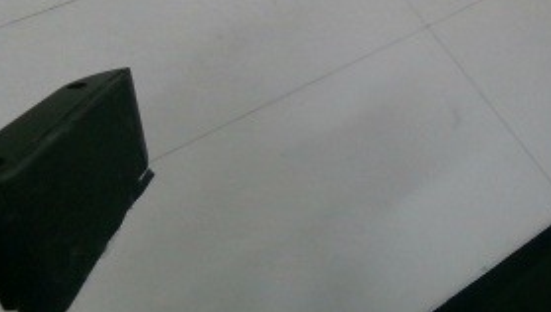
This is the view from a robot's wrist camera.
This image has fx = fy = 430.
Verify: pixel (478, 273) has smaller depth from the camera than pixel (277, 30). yes
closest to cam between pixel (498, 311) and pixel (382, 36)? Looks like pixel (498, 311).
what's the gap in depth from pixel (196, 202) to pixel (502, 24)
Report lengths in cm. Roughly 2.9 centimeters farther from the camera.
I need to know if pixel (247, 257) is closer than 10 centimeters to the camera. no
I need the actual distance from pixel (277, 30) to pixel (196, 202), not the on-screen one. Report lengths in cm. About 9.0 centimeters.
